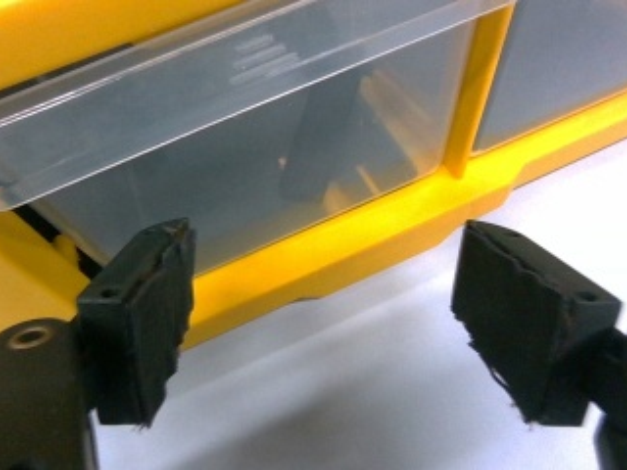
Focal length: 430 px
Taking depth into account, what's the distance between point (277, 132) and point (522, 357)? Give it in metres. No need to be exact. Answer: 0.07 m
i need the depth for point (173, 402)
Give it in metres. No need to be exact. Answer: 0.14 m
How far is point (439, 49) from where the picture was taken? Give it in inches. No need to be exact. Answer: 4 in
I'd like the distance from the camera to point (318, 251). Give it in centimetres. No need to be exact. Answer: 14 cm
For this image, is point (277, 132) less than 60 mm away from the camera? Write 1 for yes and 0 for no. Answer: 0
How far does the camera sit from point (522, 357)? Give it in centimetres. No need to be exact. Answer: 8 cm
